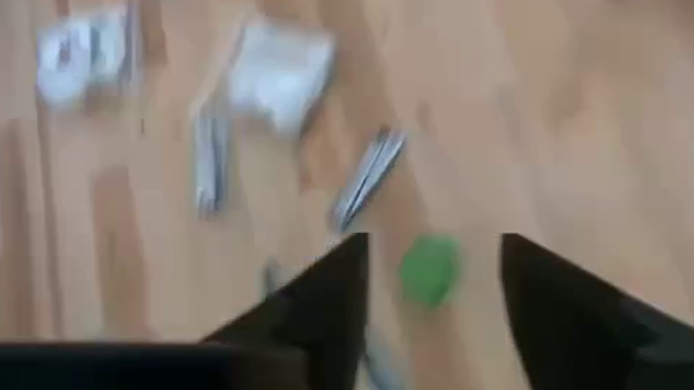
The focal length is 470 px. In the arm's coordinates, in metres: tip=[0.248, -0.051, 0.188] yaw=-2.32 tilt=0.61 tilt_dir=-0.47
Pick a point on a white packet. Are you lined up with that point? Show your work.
White packet: at (92, 46)
Spot straight below the gripper: (469, 267)
Offset right in the image: about -0.296 m
Offset up in the image: about 0.177 m
Image right, in the arm's axes = (cos(yaw), sin(yaw)) = (cos(-2.32), sin(-2.32)) = (-0.681, -0.732)
Image up, in the arm's axes = (-sin(yaw), cos(yaw)) = (0.732, -0.681)
Move = offset right * image right + offset up * image up = -0.296 * (-0.681, -0.732) + 0.177 * (0.732, -0.681) = (0.331, 0.096) m
Goal = tip + move = (0.248, -0.051) + (0.331, 0.096) = (0.579, 0.045) m
Distance to move = sqrt(0.331^2 + 0.096^2) = 0.345 m
Lined up (within 0.02 m)? 0.345 >= 0.02, so no
